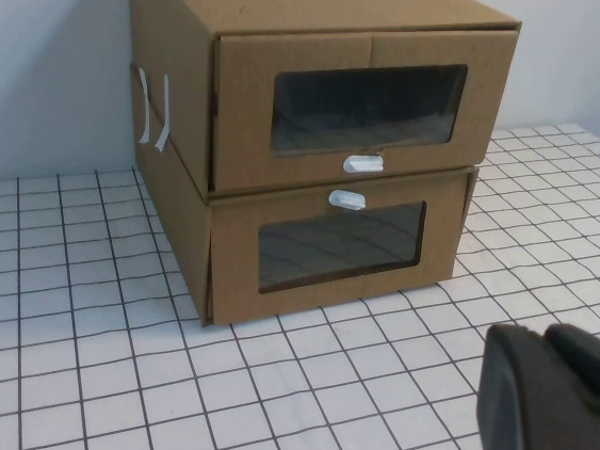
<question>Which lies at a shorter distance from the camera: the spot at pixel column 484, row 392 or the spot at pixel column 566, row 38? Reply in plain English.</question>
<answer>Pretty sure it's the spot at pixel column 484, row 392.</answer>
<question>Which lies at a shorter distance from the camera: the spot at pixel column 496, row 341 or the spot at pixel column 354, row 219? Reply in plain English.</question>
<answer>Pretty sure it's the spot at pixel column 496, row 341.</answer>
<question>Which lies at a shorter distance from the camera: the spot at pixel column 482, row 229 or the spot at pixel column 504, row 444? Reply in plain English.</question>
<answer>Pretty sure it's the spot at pixel column 504, row 444.</answer>
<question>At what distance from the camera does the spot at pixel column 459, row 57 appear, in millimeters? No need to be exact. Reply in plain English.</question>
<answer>The camera is 556 mm from the spot at pixel column 459, row 57.</answer>
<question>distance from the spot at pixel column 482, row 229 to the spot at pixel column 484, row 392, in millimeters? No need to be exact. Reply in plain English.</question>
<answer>Somewhere around 735 mm.</answer>
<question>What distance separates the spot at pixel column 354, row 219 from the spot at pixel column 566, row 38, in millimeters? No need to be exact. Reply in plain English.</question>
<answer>Around 621 mm, point to point.</answer>
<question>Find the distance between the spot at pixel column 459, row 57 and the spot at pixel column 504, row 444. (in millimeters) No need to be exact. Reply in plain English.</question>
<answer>approx 497 mm</answer>
